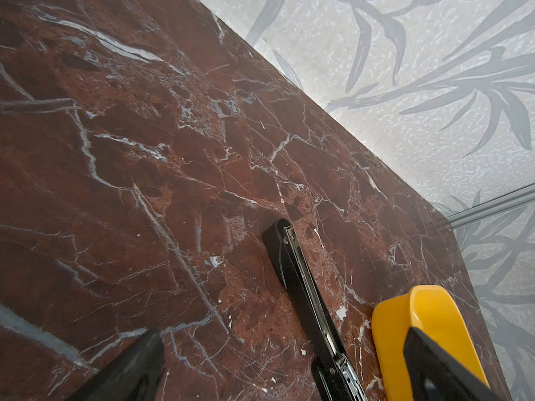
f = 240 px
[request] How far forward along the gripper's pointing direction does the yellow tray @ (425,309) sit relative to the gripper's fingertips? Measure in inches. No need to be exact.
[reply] 8 inches
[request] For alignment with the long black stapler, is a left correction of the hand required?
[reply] No
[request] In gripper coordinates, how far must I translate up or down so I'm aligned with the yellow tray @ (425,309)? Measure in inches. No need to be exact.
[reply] 9 inches down
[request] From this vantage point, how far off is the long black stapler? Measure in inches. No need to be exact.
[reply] 9 inches
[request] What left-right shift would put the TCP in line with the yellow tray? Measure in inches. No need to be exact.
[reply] 9 inches right
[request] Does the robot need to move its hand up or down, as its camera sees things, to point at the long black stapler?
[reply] Down
